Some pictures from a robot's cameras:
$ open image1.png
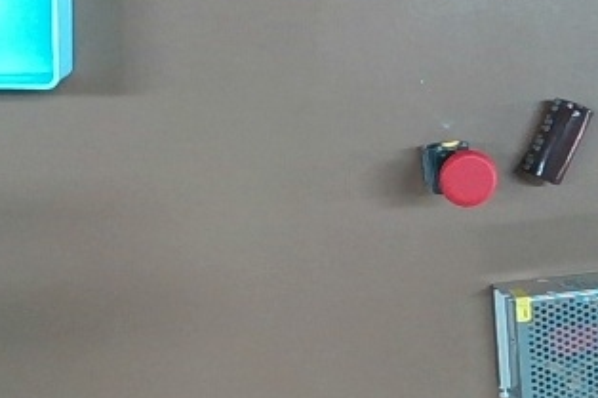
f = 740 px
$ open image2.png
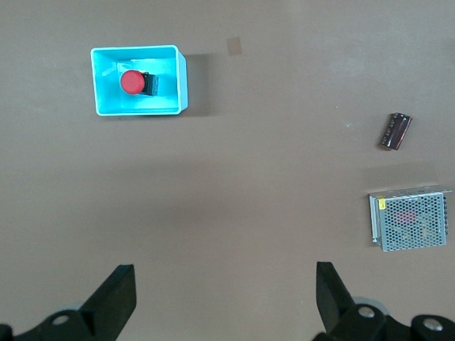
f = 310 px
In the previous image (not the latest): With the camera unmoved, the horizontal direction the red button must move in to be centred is left.
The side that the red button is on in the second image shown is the left.
